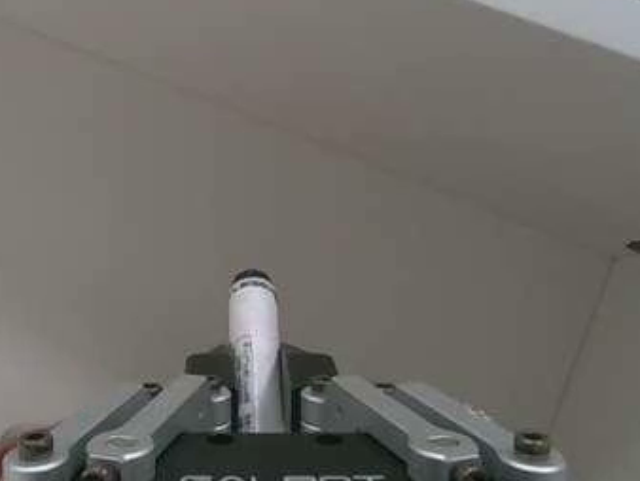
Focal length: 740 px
Please tell me the depth of the spot at (470,392) as seen from the camera. Use inches. A rough figure will do. Just the number.
18

Can you tell how far the spot at (589,93) is from the camera (inches)? A rough figure will do. Just the number.
10

Depth reading at the spot at (580,396) (inches)? A rough figure will do. Just the number.
17

Depth of the spot at (19,328) from the viewer (inches)? A rough figure will do. Just the number.
18

The spot at (78,55) and the spot at (470,392): distance (inches)? A rough figure will do. Just the number.
13

Can you tell how far the spot at (510,209) is from the camera (inches)? A rough figure will do. Just the number.
17

Quick one: depth of the spot at (604,355) (inches)? A rough figure will do. Just the number.
16

Estimate depth: the spot at (78,55). Use inches. A rough figure will do. Just the number.
18

